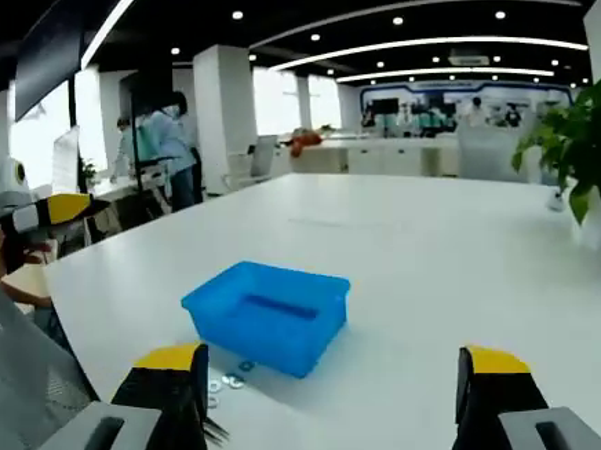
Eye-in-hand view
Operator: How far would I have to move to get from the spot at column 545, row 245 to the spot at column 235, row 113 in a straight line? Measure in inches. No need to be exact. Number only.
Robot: 158
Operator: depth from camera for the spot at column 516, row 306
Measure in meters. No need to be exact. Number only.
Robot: 0.29
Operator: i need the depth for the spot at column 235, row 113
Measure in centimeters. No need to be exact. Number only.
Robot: 383
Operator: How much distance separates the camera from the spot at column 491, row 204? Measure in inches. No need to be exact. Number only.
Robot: 27
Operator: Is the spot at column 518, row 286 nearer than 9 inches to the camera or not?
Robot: no
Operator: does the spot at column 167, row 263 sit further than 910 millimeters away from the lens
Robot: no
